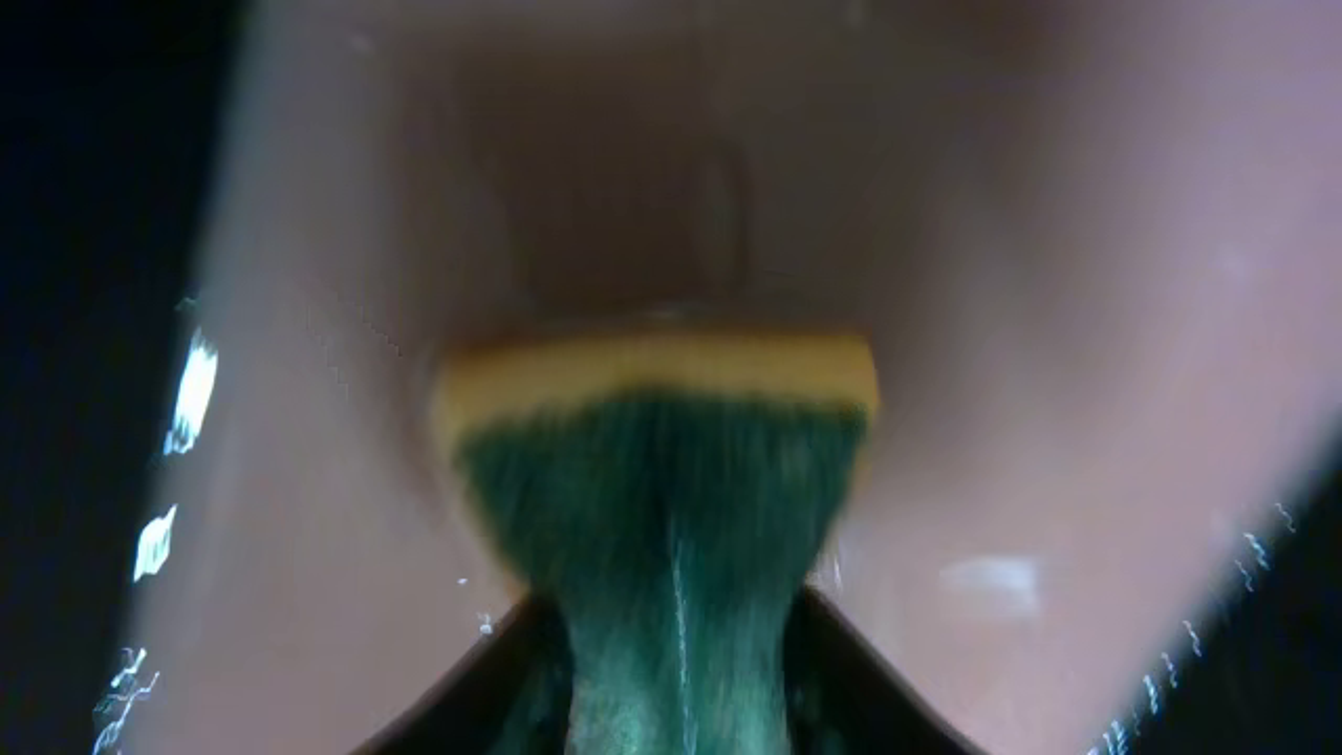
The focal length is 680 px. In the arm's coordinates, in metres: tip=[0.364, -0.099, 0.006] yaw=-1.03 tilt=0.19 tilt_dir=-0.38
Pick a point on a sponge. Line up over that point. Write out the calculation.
Sponge: pixel (651, 449)
Where the gripper would land: (662, 582)
Error right in the picture: about -0.003 m
Error up in the picture: about 0.025 m
Picture right, in the arm's axes = (cos(yaw), sin(yaw)) = (cos(-1.03), sin(-1.03)) = (0.515, -0.857)
Picture up, in the arm's axes = (-sin(yaw), cos(yaw)) = (0.857, 0.515)
Move = error right * picture right + error up * picture up = -0.003 * (0.515, -0.857) + 0.025 * (0.857, 0.515) = (0.020, 0.015) m
New position = tip + move = (0.364, -0.099) + (0.020, 0.015) = (0.384, -0.084) m
Length of the move = sqrt(0.020^2 + 0.015^2) = 0.025 m
Lined up before the move (within 0.02 m)? 0.025 >= 0.02, so no
